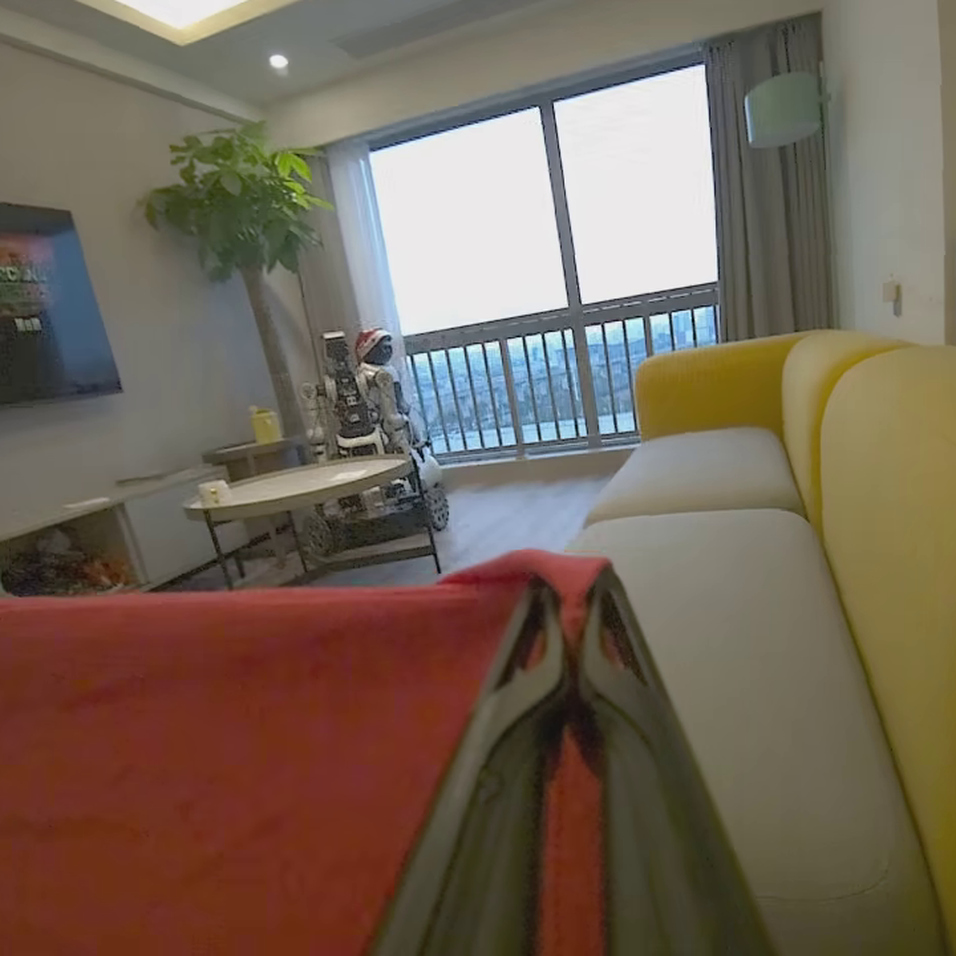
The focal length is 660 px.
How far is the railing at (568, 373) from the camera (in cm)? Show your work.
Physical size ≈ 81.4 cm
Edges: (558, 311), (581, 444)
Size in the image = √((581 - 558)² + (444 - 311)²) = 135 px
Depth = focal length × physical size / size in the image = 660 × 81.4 / 135 = 398.0 cm
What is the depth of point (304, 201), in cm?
323.2
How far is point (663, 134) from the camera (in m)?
3.497
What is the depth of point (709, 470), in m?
1.908
